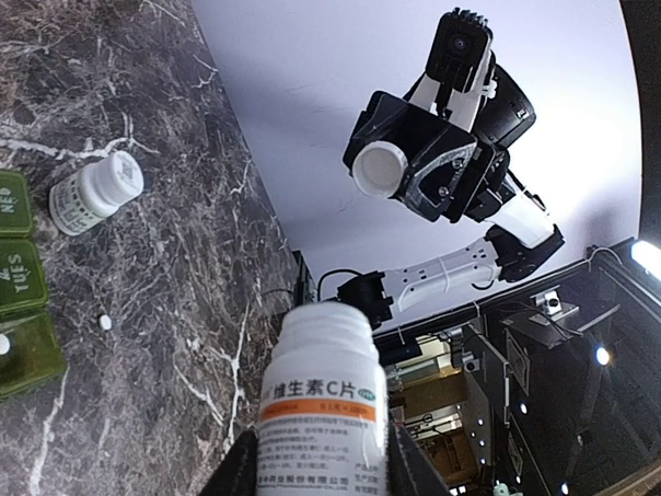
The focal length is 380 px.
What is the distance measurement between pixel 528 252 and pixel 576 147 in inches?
15.90

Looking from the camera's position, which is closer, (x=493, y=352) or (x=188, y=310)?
(x=188, y=310)

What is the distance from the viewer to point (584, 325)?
0.727 meters

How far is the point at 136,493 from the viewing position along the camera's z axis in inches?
5.90

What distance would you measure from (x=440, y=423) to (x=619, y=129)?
4178mm

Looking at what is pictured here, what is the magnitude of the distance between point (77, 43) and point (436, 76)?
0.860ft

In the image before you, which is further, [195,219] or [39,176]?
[195,219]

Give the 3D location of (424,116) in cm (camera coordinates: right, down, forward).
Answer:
(6.4, -8.9, 24.1)

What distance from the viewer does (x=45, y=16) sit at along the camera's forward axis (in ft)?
0.554

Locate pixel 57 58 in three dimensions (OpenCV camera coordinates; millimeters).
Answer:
(-181, -127, 181)

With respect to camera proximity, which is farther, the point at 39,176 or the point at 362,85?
the point at 362,85

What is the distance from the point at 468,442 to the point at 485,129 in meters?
4.858

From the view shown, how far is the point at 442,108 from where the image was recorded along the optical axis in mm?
251

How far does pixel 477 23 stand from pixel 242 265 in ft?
1.166

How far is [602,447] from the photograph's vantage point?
3.062 m

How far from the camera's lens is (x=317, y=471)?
66mm

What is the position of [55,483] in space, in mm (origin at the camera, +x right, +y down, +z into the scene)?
(-115, 100, 106)

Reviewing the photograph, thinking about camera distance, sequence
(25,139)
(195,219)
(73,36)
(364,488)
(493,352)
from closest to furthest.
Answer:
(364,488)
(25,139)
(73,36)
(195,219)
(493,352)

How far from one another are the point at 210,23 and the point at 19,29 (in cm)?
55.5

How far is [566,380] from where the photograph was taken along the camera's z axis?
3.786 meters

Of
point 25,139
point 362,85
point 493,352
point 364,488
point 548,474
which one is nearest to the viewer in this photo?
point 364,488

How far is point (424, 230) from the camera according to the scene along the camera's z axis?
0.813 meters

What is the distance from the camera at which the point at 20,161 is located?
14.2 cm
